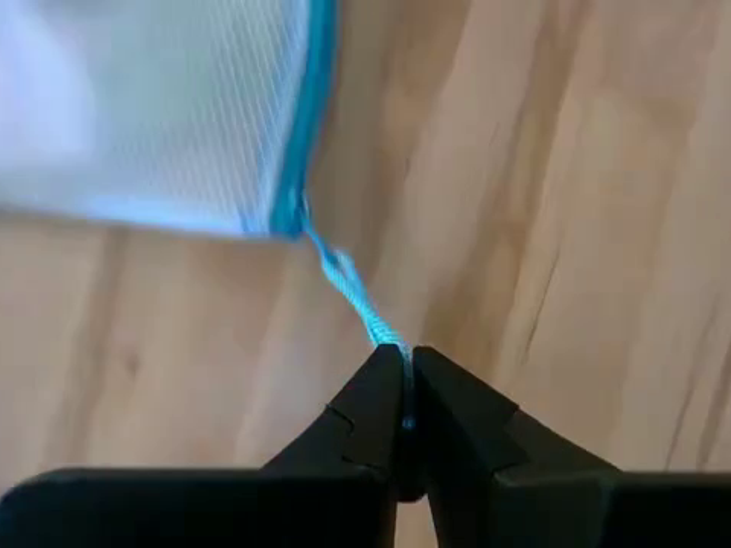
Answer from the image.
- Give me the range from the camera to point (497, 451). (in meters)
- Looks like 0.060 meters.
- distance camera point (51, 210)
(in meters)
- It's about 0.221 meters away.
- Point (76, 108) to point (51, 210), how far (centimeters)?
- roughly 4.9 centimeters
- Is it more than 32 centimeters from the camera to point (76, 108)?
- Nope
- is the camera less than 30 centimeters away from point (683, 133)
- Yep
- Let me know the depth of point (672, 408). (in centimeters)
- 17.2 centimeters, roughly.
